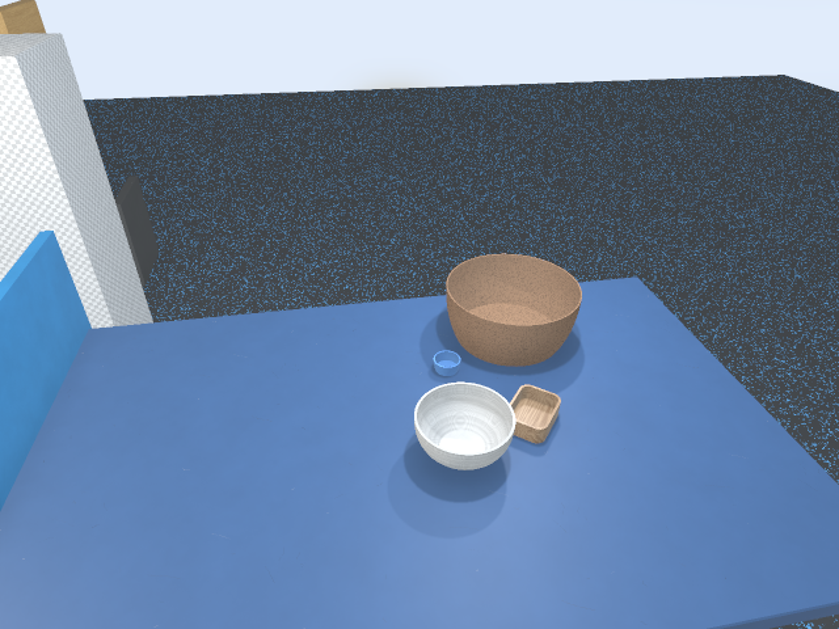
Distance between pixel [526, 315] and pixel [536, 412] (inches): 10.5
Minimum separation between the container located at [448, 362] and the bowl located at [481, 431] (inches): 3.6
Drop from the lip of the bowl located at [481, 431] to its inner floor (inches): 2.4
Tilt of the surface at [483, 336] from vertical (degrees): 7
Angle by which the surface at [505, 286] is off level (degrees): 75
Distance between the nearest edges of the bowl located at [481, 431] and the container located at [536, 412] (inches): 0.5
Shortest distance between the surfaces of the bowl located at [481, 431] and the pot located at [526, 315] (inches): 4.5
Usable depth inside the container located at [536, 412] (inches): 1.0
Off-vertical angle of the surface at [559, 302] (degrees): 14
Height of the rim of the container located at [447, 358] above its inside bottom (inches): 0.7
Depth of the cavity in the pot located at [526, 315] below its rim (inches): 3.9
